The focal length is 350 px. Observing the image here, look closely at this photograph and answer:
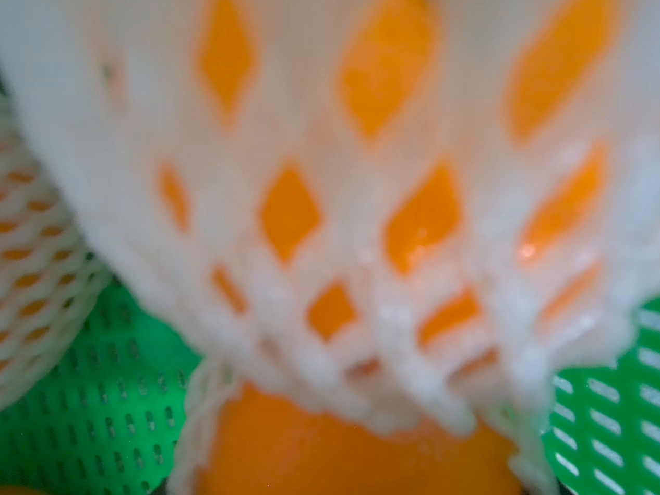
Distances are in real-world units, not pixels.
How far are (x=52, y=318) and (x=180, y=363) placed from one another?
3.7 centimetres

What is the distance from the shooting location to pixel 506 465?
0.213ft

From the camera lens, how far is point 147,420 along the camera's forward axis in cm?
12.2

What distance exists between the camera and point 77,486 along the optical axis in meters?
0.12

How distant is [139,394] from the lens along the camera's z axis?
12.1cm

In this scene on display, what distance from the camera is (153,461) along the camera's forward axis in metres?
0.12

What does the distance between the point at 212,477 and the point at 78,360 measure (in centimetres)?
7.9

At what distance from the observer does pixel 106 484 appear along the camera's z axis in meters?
0.12

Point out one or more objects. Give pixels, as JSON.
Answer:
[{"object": "foam net", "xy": [362, 171]}, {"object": "orange", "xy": [356, 475]}]

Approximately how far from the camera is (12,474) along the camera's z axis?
0.13m

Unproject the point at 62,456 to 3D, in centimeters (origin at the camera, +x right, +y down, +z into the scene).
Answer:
(-8.8, 6.5, 12.5)

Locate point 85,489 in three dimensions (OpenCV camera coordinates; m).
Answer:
(-0.081, 0.076, 0.125)

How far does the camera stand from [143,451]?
0.12 m
